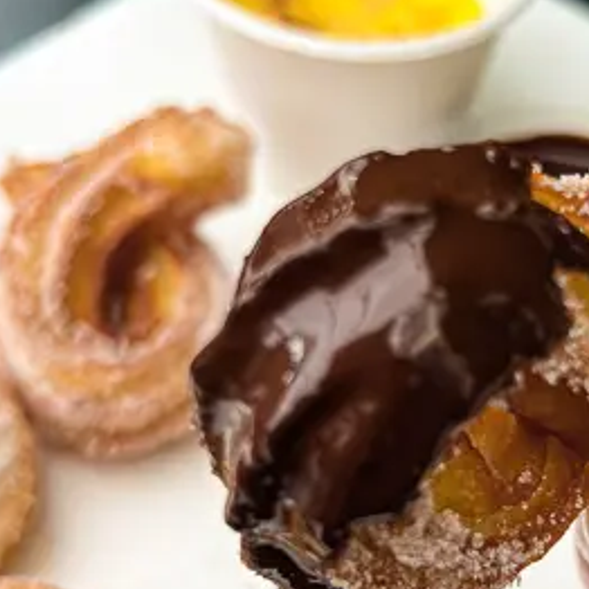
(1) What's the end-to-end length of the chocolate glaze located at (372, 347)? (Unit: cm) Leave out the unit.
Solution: 5.0
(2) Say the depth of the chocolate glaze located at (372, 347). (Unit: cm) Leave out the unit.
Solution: 23.9
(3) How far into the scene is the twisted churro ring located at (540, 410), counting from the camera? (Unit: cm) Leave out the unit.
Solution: 26.2
